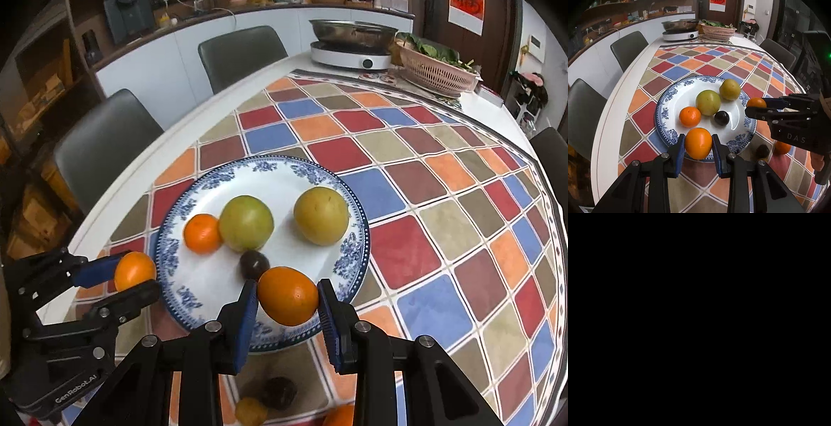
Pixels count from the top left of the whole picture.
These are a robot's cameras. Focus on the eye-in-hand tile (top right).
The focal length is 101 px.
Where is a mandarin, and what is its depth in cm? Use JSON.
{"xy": [690, 116], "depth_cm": 17.1}
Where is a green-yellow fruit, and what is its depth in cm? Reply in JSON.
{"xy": [708, 102], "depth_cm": 17.8}
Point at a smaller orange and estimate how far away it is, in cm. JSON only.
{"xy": [756, 102], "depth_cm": 13.7}
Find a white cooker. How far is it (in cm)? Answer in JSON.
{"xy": [680, 35], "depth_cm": 47.1}
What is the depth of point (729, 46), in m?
0.485
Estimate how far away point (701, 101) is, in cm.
18.0
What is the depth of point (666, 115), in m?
0.198
